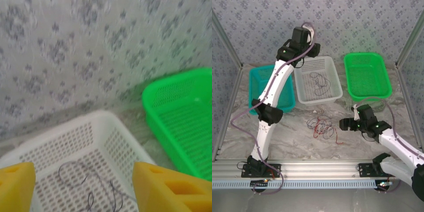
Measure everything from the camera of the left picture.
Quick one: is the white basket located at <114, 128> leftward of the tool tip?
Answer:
nope
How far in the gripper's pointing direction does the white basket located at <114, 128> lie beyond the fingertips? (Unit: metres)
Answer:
0.246m
